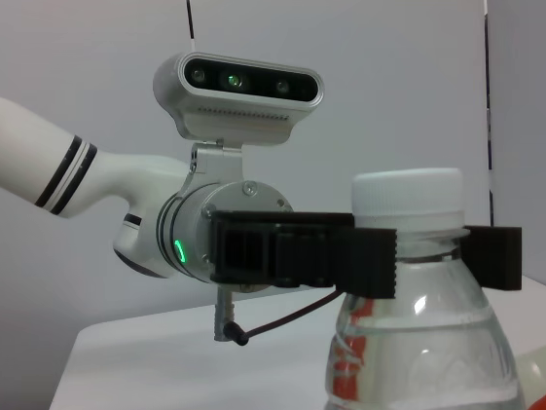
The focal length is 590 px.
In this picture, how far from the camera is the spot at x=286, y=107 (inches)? 12.6 in.
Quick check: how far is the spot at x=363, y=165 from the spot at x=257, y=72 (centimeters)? 54.2 cm.
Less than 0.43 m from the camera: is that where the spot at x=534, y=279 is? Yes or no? No.
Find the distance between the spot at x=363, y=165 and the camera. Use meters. 0.835 m.
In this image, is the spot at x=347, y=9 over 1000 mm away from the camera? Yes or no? No.
